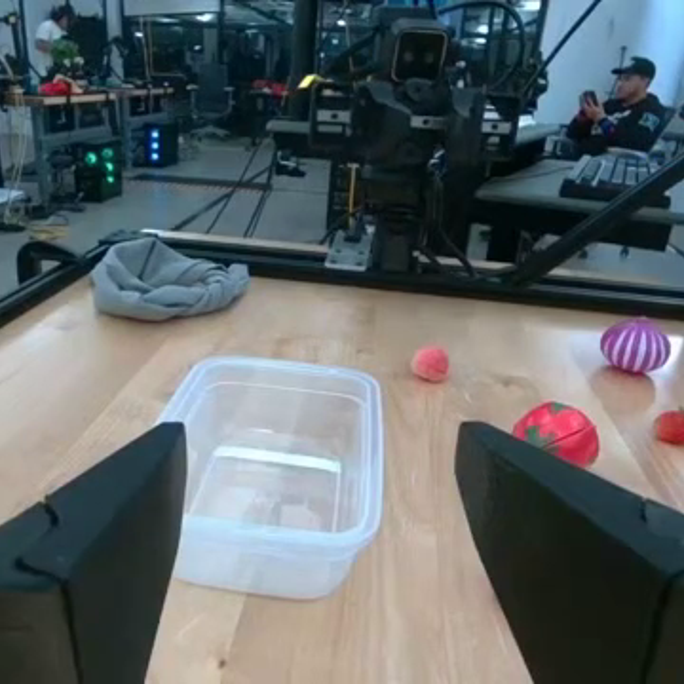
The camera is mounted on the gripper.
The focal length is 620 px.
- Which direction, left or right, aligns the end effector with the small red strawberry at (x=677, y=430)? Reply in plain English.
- In this image, the small red strawberry at (x=677, y=430) sits on the gripper's right.
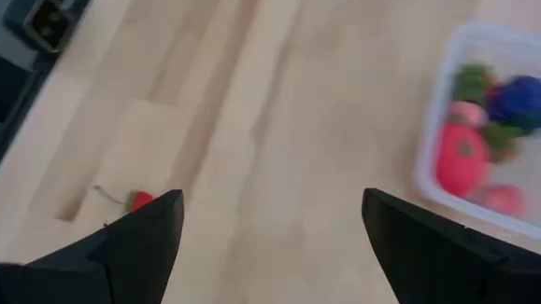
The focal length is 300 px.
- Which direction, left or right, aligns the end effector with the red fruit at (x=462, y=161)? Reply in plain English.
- In this image, the red fruit at (x=462, y=161) sits on the gripper's right.
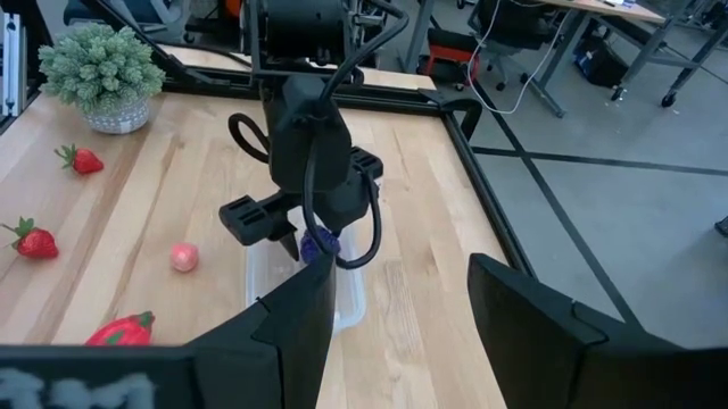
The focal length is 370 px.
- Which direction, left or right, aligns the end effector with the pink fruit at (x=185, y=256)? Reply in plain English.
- In this image, the pink fruit at (x=185, y=256) sits on the gripper's left.
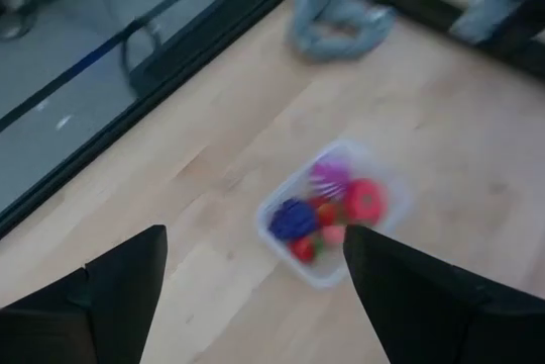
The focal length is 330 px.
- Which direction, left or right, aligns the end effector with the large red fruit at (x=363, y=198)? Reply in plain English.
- In this image, the large red fruit at (x=363, y=198) sits on the gripper's right.
